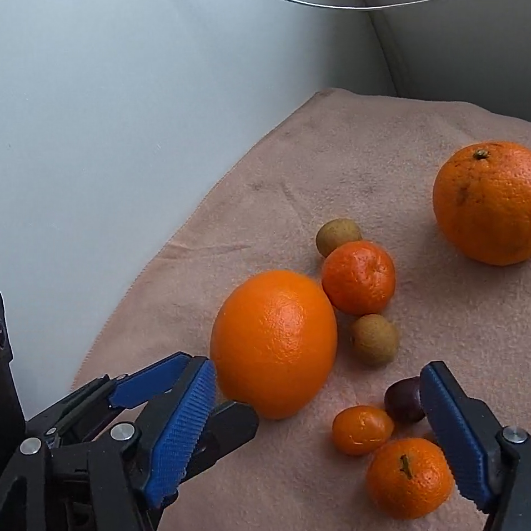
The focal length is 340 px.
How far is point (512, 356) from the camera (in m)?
0.146
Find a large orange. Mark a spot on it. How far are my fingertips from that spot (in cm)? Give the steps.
Where the fingertips would meet: at (317, 369), depth ~ 12.9 cm
Large orange: at (274, 334), depth ~ 14.7 cm
Forward = object depth - fingertip depth = 14.7 - 12.9 = 1.8 cm
Right of the fingertips ~ -1.9 cm
Down from the fingertips ~ -1.0 cm
Distance = sqrt(forward**2 + right**2 + down**2) = sqrt(1.8**2 + (-1.9)**2 + (-1.0)**2) = 2.8 cm
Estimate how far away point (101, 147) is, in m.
0.218
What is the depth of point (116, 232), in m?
0.257
